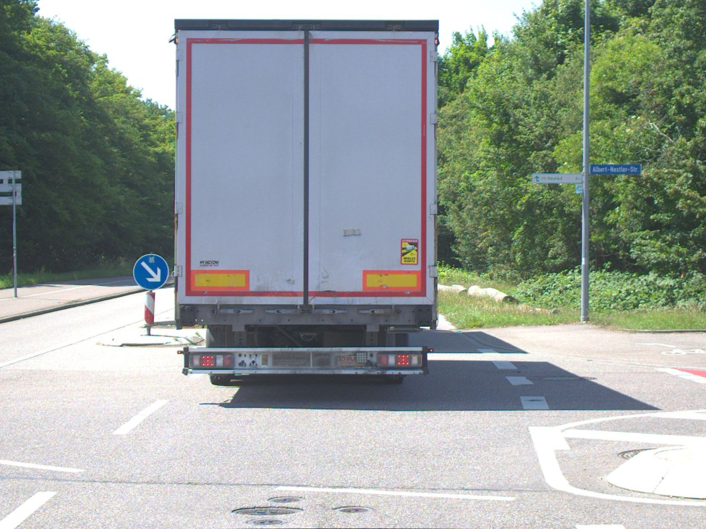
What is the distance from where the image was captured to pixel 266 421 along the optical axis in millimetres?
13718

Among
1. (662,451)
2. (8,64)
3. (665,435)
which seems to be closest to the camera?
(662,451)

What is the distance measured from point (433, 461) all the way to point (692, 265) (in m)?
24.3

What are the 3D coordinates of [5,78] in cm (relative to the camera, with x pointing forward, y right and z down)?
(6828, -1575, -836)

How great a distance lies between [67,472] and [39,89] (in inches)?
2397

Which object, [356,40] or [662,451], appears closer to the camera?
[662,451]

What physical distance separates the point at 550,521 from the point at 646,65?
3322 centimetres

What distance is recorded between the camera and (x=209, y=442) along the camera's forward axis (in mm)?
12008

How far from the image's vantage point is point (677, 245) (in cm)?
3257

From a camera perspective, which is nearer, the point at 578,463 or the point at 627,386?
the point at 578,463

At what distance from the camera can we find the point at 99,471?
10.4m

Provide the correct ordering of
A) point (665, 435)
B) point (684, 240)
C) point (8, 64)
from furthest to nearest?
point (8, 64) → point (684, 240) → point (665, 435)

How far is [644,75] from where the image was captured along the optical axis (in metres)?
40.7

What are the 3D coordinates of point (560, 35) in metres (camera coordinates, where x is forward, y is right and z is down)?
(54.57, 7.47, -8.19)

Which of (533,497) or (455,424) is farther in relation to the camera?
(455,424)

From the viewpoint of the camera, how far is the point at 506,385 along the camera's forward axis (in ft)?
58.1

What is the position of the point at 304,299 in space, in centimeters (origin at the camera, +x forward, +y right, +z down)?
(1414, -46, 32)

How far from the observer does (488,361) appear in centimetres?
2197

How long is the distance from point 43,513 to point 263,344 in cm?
790

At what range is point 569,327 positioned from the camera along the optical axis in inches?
1175

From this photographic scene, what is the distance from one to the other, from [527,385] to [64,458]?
771 centimetres

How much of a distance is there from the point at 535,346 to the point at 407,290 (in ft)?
36.5

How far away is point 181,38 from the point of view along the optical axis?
14.1 meters
